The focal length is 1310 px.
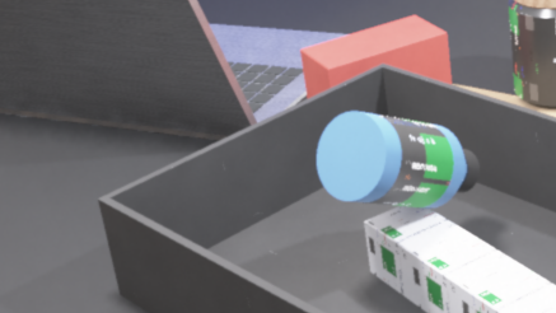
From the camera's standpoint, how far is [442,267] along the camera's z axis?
78.8cm

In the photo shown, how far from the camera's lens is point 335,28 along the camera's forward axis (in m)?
1.29

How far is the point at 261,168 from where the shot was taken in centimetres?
94.3

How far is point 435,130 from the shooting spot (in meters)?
0.83

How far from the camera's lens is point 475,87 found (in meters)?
1.12

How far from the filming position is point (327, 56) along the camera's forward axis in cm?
102.3

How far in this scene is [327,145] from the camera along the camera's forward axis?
81.0 cm
